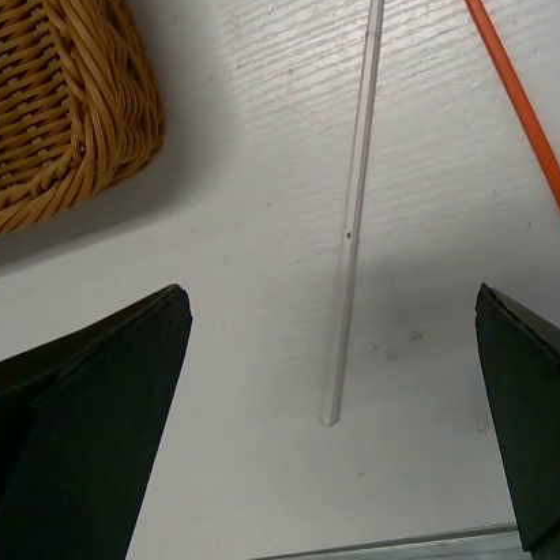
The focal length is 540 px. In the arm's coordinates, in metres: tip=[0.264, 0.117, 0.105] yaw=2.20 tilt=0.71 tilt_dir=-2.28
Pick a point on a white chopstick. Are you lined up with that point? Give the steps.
White chopstick: pixel (357, 179)
Spot straight below the gripper: (383, 237)
Error right in the picture ≈ -0.012 m
Error up in the picture ≈ 0.026 m
Picture right, in the arm's axes = (cos(yaw), sin(yaw)) = (cos(2.20), sin(2.20)) = (-0.589, 0.808)
Picture up, in the arm's axes = (-sin(yaw), cos(yaw)) = (-0.808, -0.589)
Move = error right * picture right + error up * picture up = -0.012 * (-0.589, 0.808) + 0.026 * (-0.808, -0.589) = (-0.014, -0.025) m
Goal = tip + move = (0.264, 0.117) + (-0.014, -0.025) = (0.250, 0.092) m
Distance to move = sqrt((-0.014)^2 + (-0.025)^2) = 0.029 m
Lined up (within 0.02 m)? 0.029 >= 0.02, so no
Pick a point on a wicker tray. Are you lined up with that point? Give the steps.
Wicker tray: pixel (82, 83)
Spot straight below the gripper: (383, 237)
Error right in the picture ≈ -0.099 m
Error up in the picture ≈ 0.063 m
Picture right, in the arm's axes = (cos(yaw), sin(yaw)) = (cos(2.20), sin(2.20)) = (-0.589, 0.808)
Picture up, in the arm's axes = (-sin(yaw), cos(yaw)) = (-0.808, -0.589)
Move = error right * picture right + error up * picture up = -0.099 * (-0.589, 0.808) + 0.063 * (-0.808, -0.589) = (0.007, -0.117) m
Goal = tip + move = (0.264, 0.117) + (0.007, -0.117) = (0.271, 0.000) m
Distance to move = sqrt(0.007^2 + (-0.117)^2) = 0.117 m
Lined up (within 0.02 m)? 0.117 >= 0.02, so no
